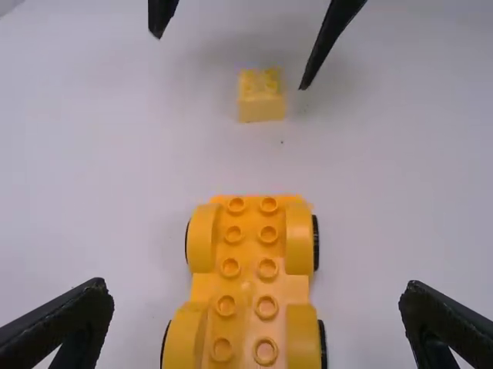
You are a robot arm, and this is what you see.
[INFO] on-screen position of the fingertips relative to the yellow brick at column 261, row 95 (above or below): Below.
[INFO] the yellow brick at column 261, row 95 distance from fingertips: 5.8 in.
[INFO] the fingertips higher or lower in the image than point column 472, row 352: Higher.
